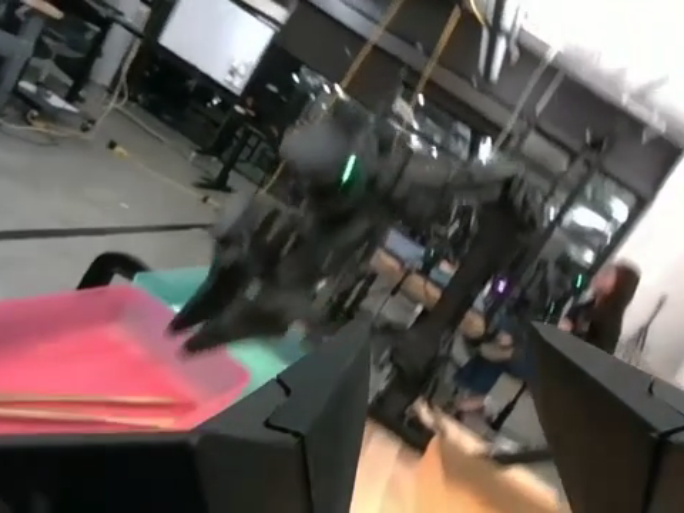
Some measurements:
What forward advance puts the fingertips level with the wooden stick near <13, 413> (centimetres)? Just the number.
21.6

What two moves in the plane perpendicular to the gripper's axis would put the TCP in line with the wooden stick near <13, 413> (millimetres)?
left 338 and down 194

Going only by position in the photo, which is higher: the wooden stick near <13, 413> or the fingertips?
the fingertips

